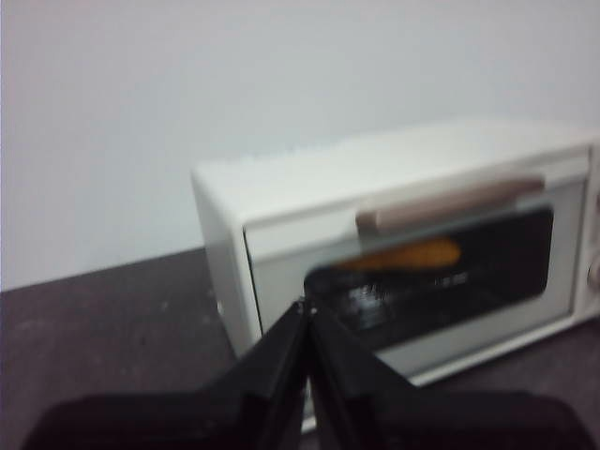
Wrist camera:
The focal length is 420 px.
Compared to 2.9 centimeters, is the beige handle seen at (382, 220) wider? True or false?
False.

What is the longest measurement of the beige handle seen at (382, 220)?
13.5 centimeters.

